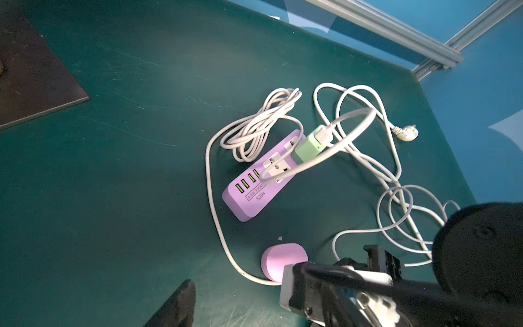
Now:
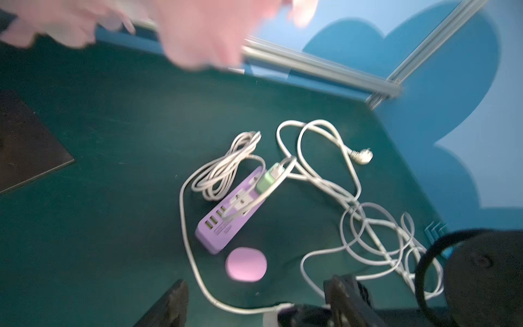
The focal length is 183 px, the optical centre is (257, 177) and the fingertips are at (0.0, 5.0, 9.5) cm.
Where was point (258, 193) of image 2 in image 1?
[296, 160]
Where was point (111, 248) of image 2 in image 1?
[131, 203]
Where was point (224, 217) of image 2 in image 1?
[258, 182]
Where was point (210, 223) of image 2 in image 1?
[241, 186]
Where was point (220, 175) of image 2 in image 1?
[255, 133]
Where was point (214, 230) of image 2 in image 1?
[245, 194]
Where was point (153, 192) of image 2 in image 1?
[177, 145]
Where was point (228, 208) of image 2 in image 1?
[262, 172]
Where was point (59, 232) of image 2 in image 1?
[74, 178]
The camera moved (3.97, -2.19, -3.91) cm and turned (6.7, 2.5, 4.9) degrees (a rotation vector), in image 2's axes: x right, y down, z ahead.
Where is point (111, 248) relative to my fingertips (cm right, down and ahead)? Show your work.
In image 1: (131, 203)
Lens distortion: small, but non-square pixels can throw off triangulation
Depth ≈ 22.8 cm
Right of the camera ≈ -18.3 cm
Down from the camera ≈ 8.2 cm
From the fingertips = (right, down, depth) - fingertips = (-18.3, 8.2, 22.8) - (0.0, 5.0, 9.5) = (-18.3, 3.2, 13.3) cm
Between the fingers? no
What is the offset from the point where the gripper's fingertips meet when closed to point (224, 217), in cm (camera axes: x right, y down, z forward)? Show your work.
In image 1: (258, 182)
Lens distortion: small
Corrected for the turn = (258, 182) rotated by (-6.7, -2.5, -4.9) degrees = (251, 204)
Shift in x = 251 - 224 = 27 px
Pixels from centre = 251 - 257 = -6 px
Depth = (focal length * move right - pixels from centre * move ahead) / shift = (183 * 3.97 - (-6) * (-3.91)) / 27 = (726.51 - 23.46) / 27 = 703.05 / 27 = 26.0 cm
Right of the camera ≈ -4.7 cm
Down from the camera ≈ 5.3 cm
From the fingertips = (right, down, depth) - fingertips = (-4.7, 5.3, 26.0) - (0.0, 5.0, 9.5) = (-4.7, 0.3, 16.5) cm
Between the fingers? no
